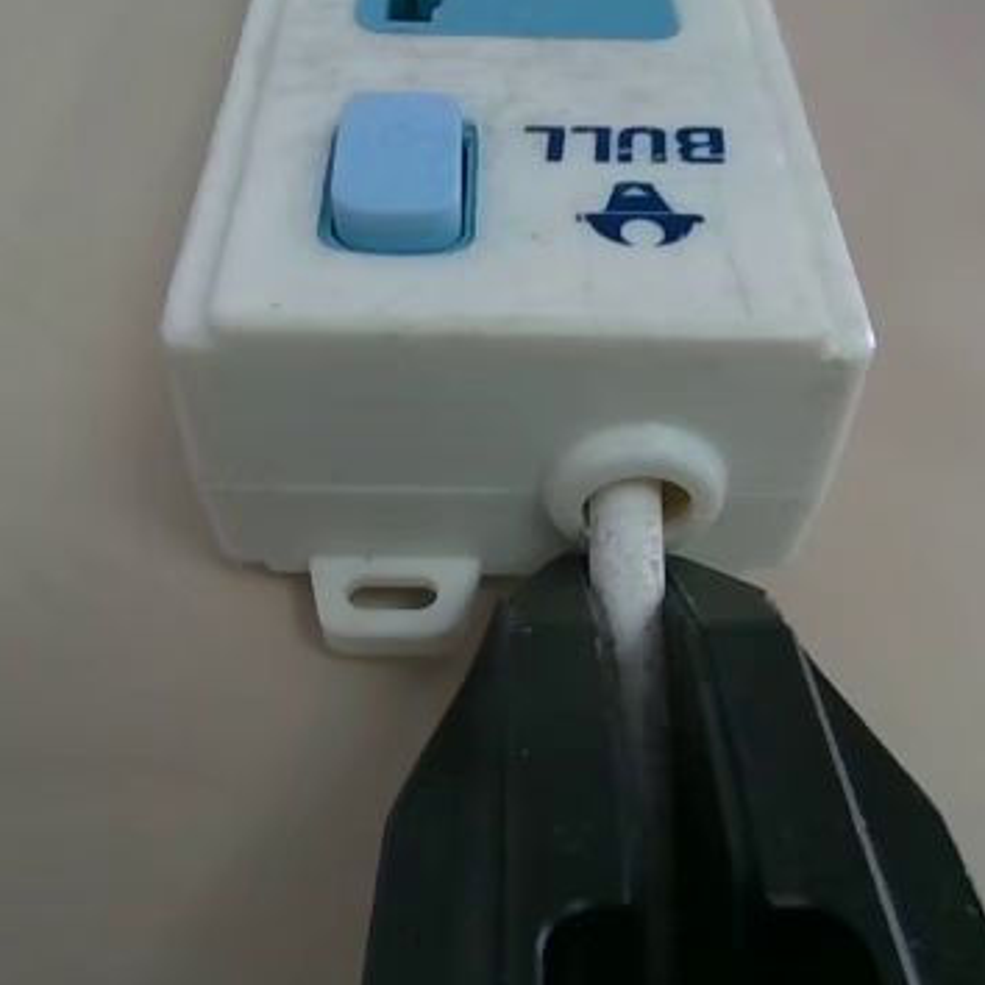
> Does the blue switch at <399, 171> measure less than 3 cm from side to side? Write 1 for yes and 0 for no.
1
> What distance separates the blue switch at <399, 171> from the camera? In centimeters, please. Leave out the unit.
9.5
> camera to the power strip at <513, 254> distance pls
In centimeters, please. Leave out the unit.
9.4
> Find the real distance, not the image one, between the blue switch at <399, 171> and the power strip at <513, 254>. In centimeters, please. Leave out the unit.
1.2
